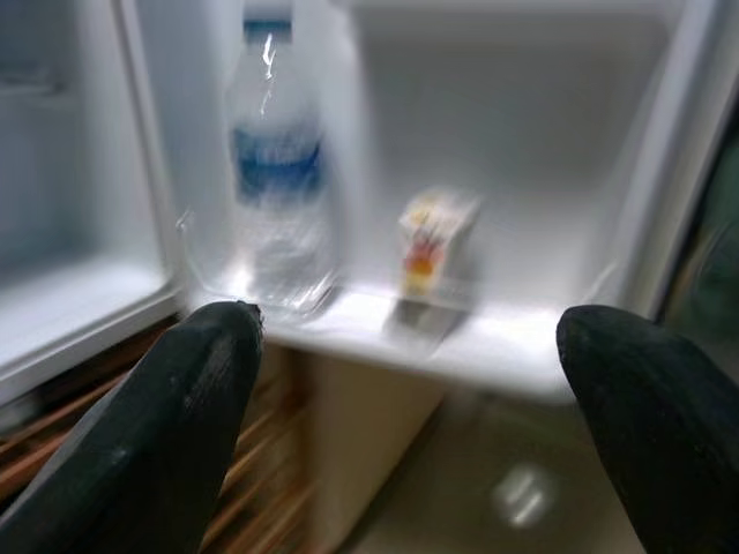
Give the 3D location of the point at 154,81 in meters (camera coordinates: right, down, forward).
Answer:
(-0.149, -0.133, 0.313)

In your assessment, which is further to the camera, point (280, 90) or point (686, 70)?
point (280, 90)

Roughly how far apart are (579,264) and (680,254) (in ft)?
0.238

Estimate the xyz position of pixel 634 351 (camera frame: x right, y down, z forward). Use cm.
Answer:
(4.1, 1.2, 7.4)

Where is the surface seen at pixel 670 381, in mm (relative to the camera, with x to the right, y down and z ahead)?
(42, 15, 67)

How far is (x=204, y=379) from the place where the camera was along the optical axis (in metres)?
0.071

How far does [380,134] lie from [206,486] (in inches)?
11.62

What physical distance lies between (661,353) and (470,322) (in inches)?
11.48

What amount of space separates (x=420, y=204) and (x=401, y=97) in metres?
0.074

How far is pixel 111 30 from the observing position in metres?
0.369

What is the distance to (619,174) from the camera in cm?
26.7

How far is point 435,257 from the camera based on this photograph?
0.302m

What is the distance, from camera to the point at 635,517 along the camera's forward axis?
0.077 metres

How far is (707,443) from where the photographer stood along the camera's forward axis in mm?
60

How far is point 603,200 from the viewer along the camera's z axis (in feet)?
0.944

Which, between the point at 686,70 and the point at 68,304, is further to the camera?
the point at 68,304

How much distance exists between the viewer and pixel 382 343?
0.348m

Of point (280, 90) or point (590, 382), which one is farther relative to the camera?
point (280, 90)

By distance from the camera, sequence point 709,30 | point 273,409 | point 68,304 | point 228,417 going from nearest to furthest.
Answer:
point 228,417 < point 709,30 < point 68,304 < point 273,409

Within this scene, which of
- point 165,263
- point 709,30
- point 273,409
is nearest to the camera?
point 709,30

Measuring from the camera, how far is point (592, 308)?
0.090 meters

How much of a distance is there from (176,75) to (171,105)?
0.021m

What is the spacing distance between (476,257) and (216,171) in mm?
213
